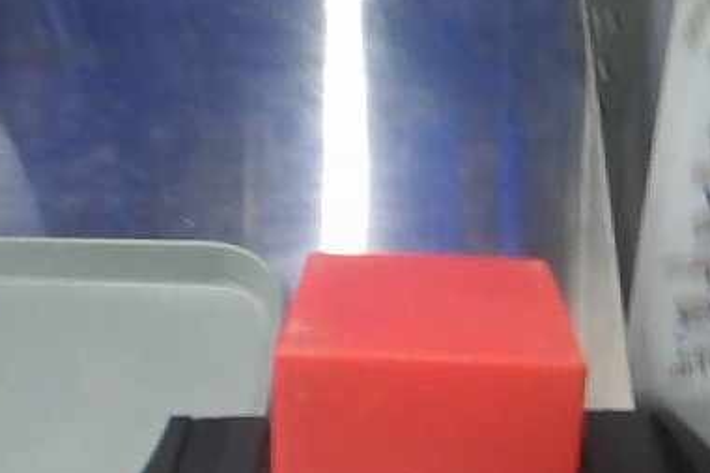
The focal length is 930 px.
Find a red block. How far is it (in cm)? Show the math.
Pixel: (428, 374)
Edge pixels: (271, 426), (579, 443)
Size in pixels = sqrt((579 - 271)^2 + (443 - 426)^2) = 308 px
Physical size: about 3.3 cm
Distance = focal length * physical size / size in pixels = 930 * 3.3 / 308 = 10.0 cm
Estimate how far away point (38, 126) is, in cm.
42.1
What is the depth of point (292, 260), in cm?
36.5
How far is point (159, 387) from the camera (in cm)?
32.8
